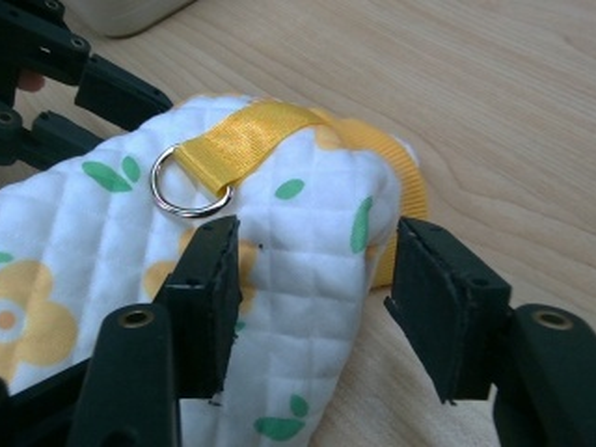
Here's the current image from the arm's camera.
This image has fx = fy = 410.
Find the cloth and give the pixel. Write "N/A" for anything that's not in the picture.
(298, 243)
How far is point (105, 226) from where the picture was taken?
approx. 3.9 inches
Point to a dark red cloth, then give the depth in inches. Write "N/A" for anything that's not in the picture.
N/A
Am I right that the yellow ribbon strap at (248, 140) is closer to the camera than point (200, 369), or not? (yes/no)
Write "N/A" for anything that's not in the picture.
no
